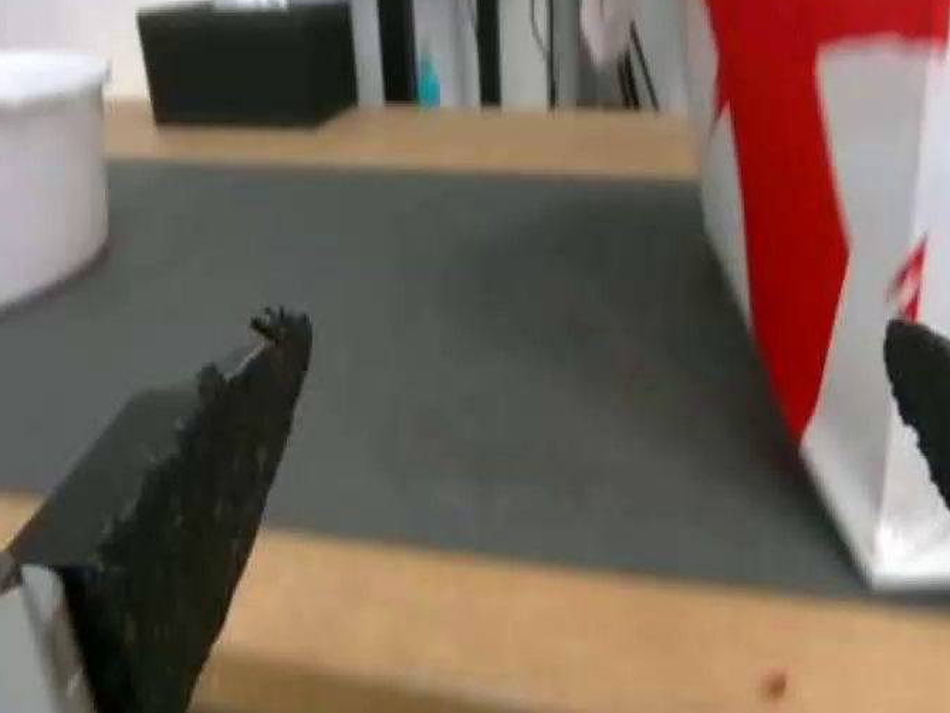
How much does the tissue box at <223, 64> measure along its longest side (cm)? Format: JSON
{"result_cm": 23.3}

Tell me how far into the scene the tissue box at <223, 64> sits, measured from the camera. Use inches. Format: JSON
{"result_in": 30.4}

